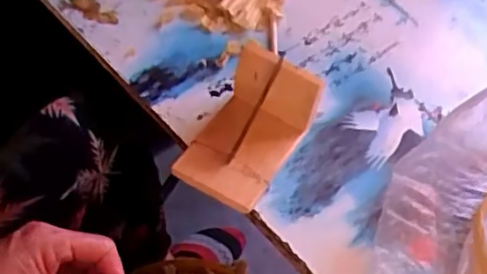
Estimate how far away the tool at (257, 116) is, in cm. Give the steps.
Opposite edges: (291, 63), (212, 197)
Actual size across the line of sight ≈ 12.9 cm
Apparent size = √((291 − 212)² + (197 − 63)²) = 156 px
Focal length ≈ 610 px
Depth = focal length × actual size ÷ apparent size = 610 × 12.9 ÷ 156 = 50.4 cm
